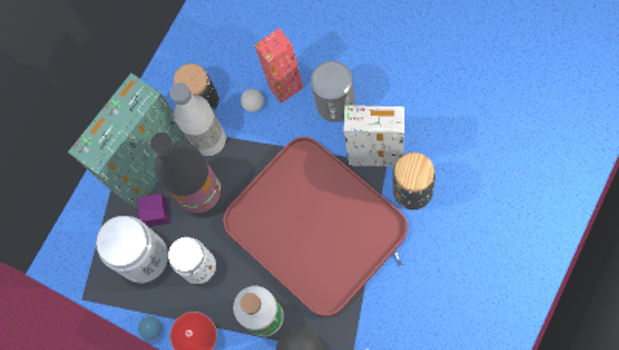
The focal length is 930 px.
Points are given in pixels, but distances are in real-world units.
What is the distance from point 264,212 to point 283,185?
2.13 inches

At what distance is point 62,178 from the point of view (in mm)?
1932

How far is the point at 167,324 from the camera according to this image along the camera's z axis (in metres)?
1.520

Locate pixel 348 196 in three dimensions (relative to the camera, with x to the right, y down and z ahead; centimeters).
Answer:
(6.3, 3.5, 154.7)

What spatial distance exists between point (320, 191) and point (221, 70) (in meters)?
0.286

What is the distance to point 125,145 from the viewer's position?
1.390m

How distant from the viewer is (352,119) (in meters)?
1.392

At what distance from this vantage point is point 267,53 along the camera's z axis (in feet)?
4.695

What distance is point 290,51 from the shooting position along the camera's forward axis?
1.450 m

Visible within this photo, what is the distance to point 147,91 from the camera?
54.81 inches

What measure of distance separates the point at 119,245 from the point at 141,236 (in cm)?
3.6

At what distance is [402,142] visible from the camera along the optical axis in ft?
4.686

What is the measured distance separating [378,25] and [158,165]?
50.0 cm

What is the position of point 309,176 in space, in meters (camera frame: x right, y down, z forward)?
(0.000, 0.003, 1.562)

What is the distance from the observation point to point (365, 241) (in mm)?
1524

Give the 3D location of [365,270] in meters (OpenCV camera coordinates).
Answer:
(0.088, 0.153, 1.511)
